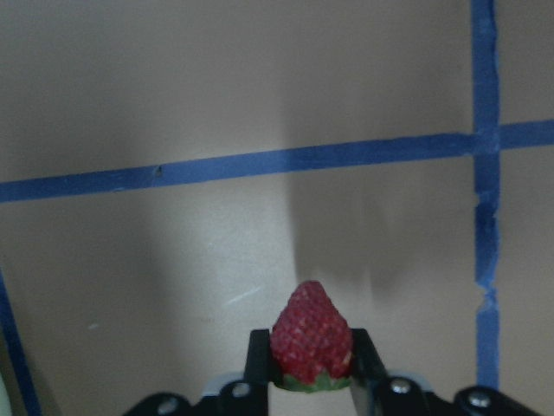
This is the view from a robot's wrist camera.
At what distance from the camera does pixel x=441, y=233 appear in cm?
Answer:
It's about 16.9 cm away.
Range to pixel x=178, y=192 in cm?
Answer:
About 18.1 cm from the camera.
Quick sanity check: pixel x=441, y=326 more than 10 cm out from the camera?
Answer:
Yes.
what is distance of pixel x=157, y=17 to the camera
Answer in cm.
Answer:
It's about 16.4 cm away.
Depth estimate for pixel x=492, y=281, please. Answer in cm.
Answer:
Close to 17.1 cm.
